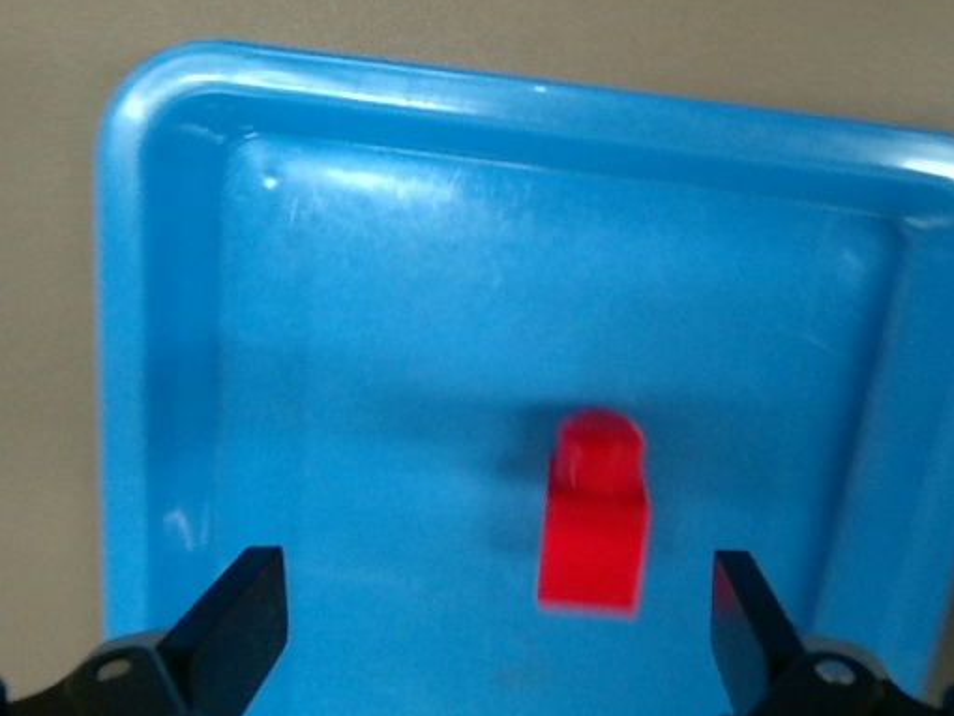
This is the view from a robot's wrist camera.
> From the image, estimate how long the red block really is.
Approximately 6.0 cm.
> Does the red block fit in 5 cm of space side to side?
Yes
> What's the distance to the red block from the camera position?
I'd say 20.8 cm.
